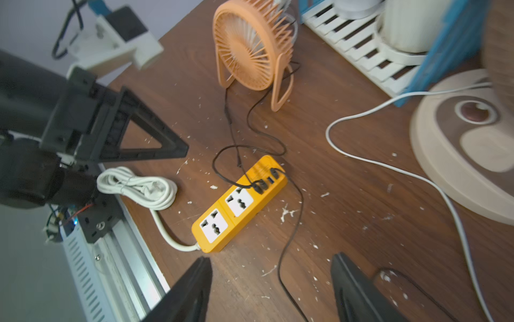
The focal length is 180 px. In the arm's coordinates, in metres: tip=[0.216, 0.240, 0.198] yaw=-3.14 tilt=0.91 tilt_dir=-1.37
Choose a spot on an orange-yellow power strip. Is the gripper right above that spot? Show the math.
Orange-yellow power strip: pixel (225, 218)
Spot straight below the gripper: (294, 255)
Gap right in the image ~ -0.092 m
Gap up in the image ~ 0.044 m
Image right, in the arm's axes = (cos(yaw), sin(yaw)) = (cos(-3.14), sin(-3.14)) = (-1.000, -0.002)
Image up, in the arm's axes = (-sin(yaw), cos(yaw)) = (0.002, -1.000)
Move = gap right * image right + gap up * image up = -0.092 * (-1.000, -0.002) + 0.044 * (0.002, -1.000) = (0.092, -0.044) m
New position = tip + move = (0.216, 0.240) + (0.092, -0.044) = (0.308, 0.196) m
Length of the move = sqrt(0.092**2 + (-0.044)**2) = 0.102 m
Lined up (within 0.02 m)? 0.102 >= 0.02, so no
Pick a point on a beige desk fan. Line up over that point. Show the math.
Beige desk fan: pixel (252, 31)
Spot straight below the gripper: (294, 255)
Gap right in the image ~ -0.031 m
Gap up in the image ~ 0.273 m
Image right, in the arm's axes = (cos(yaw), sin(yaw)) = (cos(-3.14), sin(-3.14)) = (-1.000, -0.002)
Image up, in the arm's axes = (-sin(yaw), cos(yaw)) = (0.002, -1.000)
Move = gap right * image right + gap up * image up = -0.031 * (-1.000, -0.002) + 0.273 * (0.002, -1.000) = (0.032, -0.273) m
New position = tip + move = (0.216, 0.240) + (0.032, -0.273) = (0.248, -0.033) m
Length of the move = sqrt(0.032**2 + (-0.273)**2) = 0.275 m
Lined up before the move (within 0.02 m)? 0.275 >= 0.02, so no
